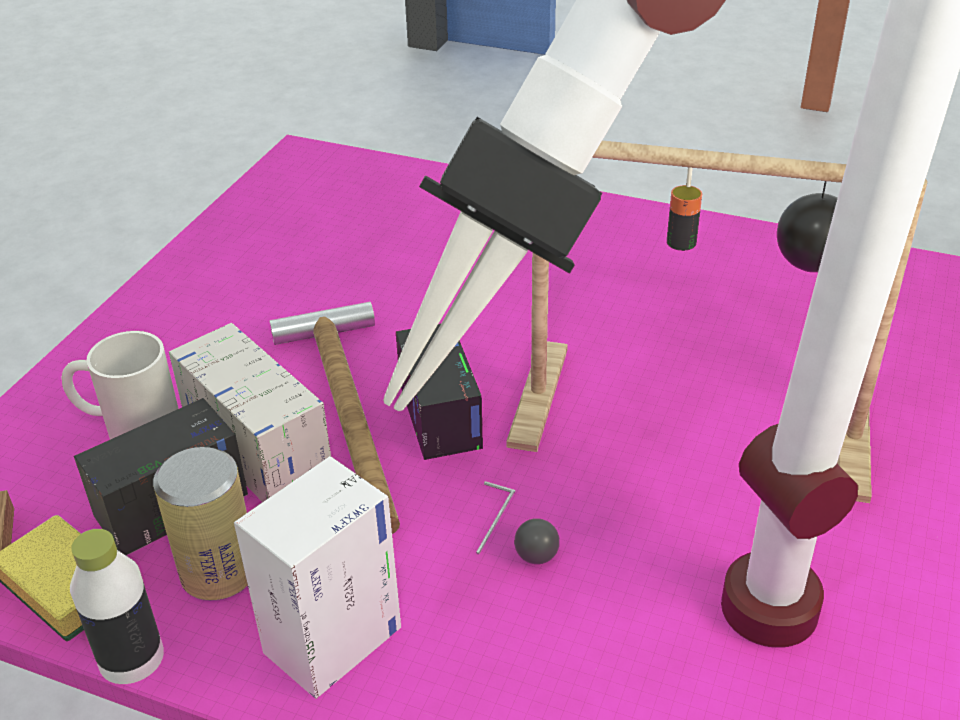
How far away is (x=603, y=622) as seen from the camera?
941mm

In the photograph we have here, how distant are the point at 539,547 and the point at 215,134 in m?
2.739

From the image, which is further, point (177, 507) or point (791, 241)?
point (791, 241)

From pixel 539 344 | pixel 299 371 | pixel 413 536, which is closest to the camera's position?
pixel 413 536

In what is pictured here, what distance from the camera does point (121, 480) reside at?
97.1 centimetres

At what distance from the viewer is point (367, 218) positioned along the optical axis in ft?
4.703

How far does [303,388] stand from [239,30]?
3296mm

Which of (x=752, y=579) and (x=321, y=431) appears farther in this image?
(x=321, y=431)

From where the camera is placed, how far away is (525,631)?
936 mm

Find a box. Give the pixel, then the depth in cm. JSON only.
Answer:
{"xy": [321, 574], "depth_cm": 82.3}

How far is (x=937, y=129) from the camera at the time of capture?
2.168ft

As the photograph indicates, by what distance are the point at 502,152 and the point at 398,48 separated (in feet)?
11.317

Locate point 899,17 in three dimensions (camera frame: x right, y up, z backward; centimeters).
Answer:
(22.9, 18.7, -62.7)

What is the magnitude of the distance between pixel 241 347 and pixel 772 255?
63.9 cm

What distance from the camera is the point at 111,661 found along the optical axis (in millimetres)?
886

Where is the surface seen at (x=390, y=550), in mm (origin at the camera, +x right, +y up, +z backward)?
(-68, -146, -878)

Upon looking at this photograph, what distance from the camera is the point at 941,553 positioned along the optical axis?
991 millimetres

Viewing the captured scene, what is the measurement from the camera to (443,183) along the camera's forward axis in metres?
0.590
